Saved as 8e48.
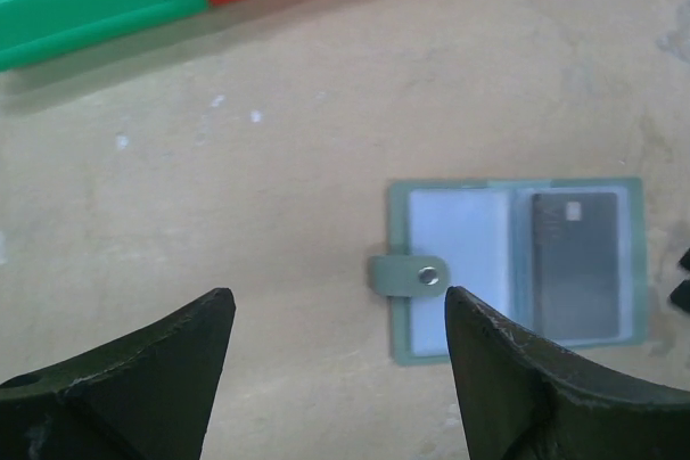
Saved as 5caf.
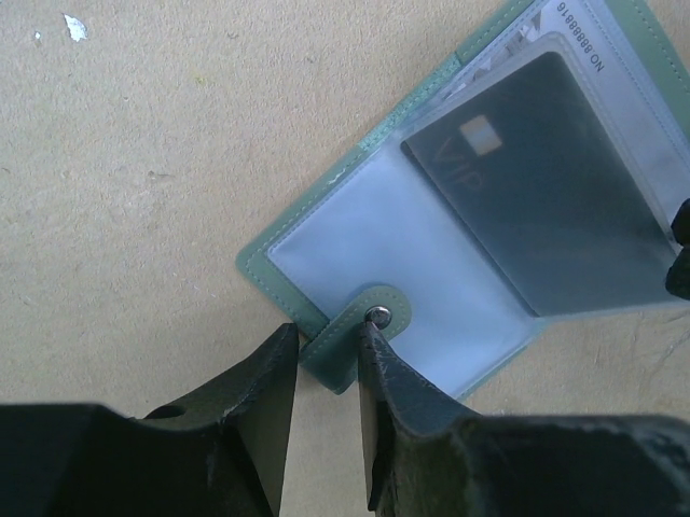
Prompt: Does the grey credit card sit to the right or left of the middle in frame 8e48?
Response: Right.

